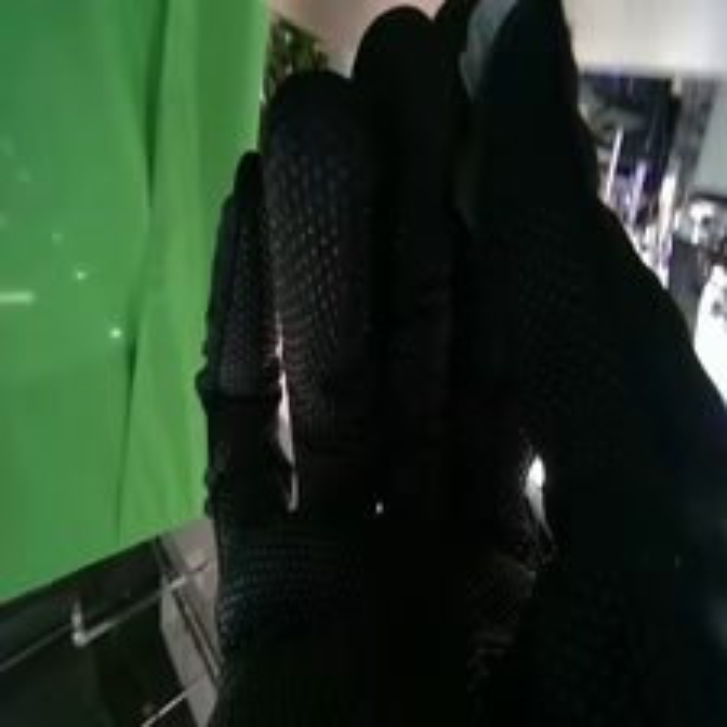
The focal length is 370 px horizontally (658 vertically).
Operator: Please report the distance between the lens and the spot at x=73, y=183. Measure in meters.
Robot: 1.027 m
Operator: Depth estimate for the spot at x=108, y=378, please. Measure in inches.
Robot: 47.5 in
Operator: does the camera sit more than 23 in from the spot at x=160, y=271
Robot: yes
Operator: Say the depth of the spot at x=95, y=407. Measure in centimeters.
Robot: 119.8 cm
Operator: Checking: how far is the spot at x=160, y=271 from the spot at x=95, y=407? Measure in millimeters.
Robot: 324 mm
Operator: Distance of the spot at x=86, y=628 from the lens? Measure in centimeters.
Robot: 235.0 cm
